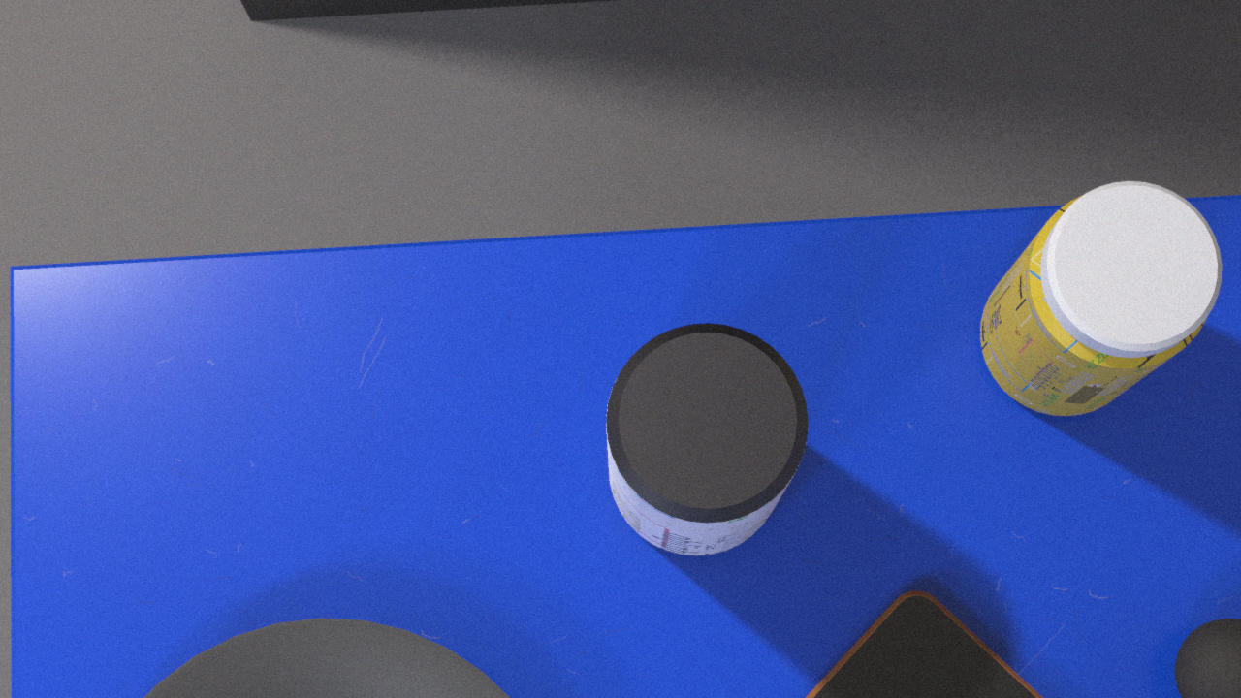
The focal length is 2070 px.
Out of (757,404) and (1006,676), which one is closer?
(757,404)

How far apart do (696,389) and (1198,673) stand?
8.73 inches

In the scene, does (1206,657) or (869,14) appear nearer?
(1206,657)

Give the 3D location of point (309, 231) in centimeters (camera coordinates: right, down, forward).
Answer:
(-22.0, -8.3, 146.9)

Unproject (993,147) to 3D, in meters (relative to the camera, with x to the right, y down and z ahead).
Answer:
(0.266, -0.144, 1.479)

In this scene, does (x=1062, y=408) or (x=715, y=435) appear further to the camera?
(x=1062, y=408)

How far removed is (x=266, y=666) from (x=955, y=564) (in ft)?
0.855

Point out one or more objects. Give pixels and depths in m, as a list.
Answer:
- can (703, 437): 0.672 m

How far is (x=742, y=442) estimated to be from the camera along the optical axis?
67.1cm

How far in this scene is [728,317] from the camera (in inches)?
31.65

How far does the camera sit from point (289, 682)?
765 millimetres

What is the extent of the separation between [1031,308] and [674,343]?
0.411ft

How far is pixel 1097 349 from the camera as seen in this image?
68.6 cm

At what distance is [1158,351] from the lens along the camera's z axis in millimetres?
683

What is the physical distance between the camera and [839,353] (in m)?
0.801

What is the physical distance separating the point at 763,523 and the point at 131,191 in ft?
2.718

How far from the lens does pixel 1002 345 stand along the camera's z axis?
75.9 centimetres

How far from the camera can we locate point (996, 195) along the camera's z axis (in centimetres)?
147.3
